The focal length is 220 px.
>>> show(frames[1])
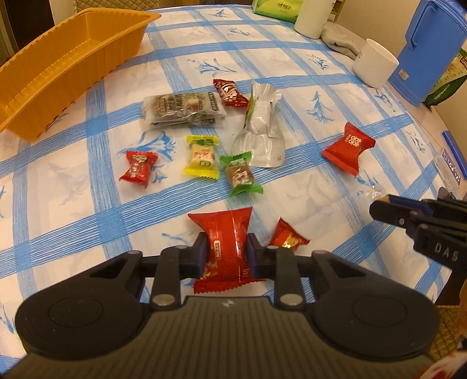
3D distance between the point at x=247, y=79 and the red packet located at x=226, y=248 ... 24 centimetres.
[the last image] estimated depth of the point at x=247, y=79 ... 28 centimetres.
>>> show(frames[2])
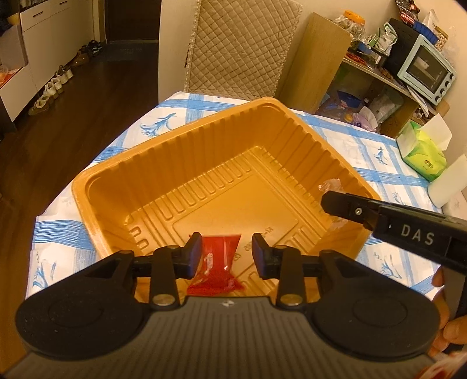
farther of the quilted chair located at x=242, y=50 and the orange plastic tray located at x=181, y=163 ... The quilted chair.
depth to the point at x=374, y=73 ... 67 centimetres.
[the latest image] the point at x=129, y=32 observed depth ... 202 centimetres.
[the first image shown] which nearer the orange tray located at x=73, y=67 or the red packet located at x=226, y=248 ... The red packet.
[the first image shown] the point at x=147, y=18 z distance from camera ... 24 centimetres.
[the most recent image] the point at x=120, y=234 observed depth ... 18 centimetres.
